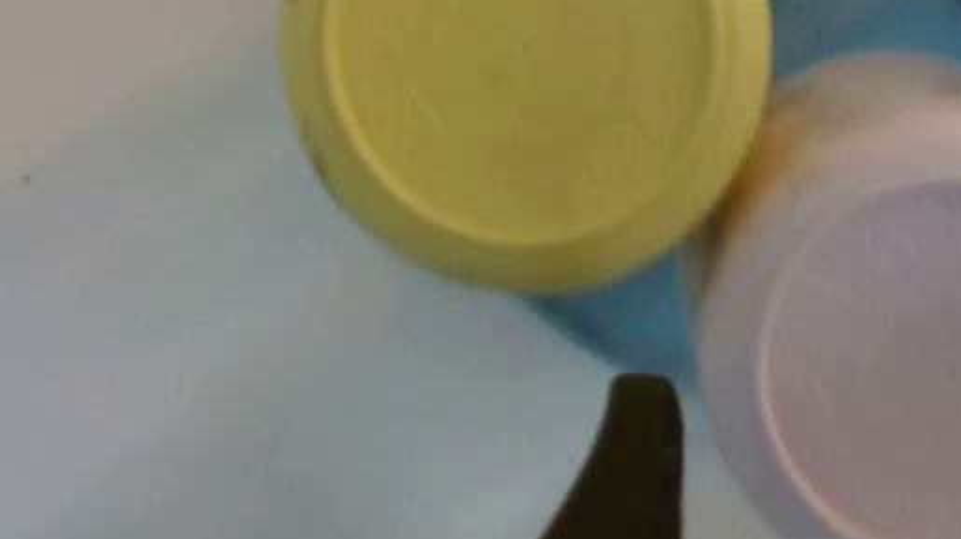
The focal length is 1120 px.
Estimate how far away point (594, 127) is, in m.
0.126
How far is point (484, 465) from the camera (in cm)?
27.1
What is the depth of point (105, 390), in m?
0.267
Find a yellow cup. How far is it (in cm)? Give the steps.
Position in the image: (529, 13)
Opposite edges: (282, 35), (769, 35)
Span in pixels = 769 - 282 = 487 px
Physical span: about 5.5 cm
Depth = focal length * physical span / span in pixels = 1120 * 5.5 / 487 = 12.6 cm
